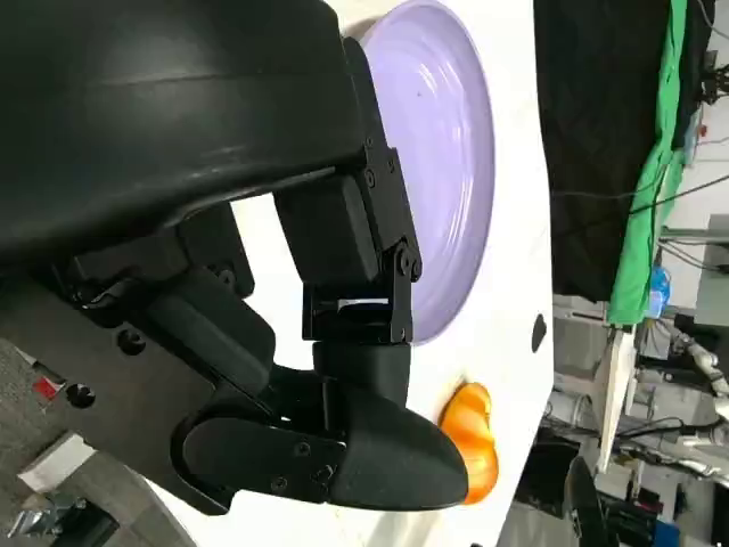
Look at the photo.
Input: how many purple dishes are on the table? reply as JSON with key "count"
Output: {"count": 1}
Input: From the camera's point of view, is the surface at (366, 517) or the surface at (476, 456) farther away? Tell me briefly.
Output: The surface at (476, 456).
Input: Tell me the distance from the viewpoint to the surface at (459, 394). Tell me briefly.
Output: 42.6 cm from the camera.
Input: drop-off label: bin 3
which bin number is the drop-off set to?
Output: The drop-off is set to bin 3.
Input: how much behind the surface at (480, 425) is the surface at (74, 445)
Answer in a sentence.
Output: The surface at (74, 445) is farther by 32.0 cm.
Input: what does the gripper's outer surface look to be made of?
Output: Black plastic and metal
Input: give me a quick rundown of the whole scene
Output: A black robot gripper fills the left side, over a white table holding a round purple dish and a shiny orange object. Beyond the table there's black and green fabric, cables and assorted lab clutter.
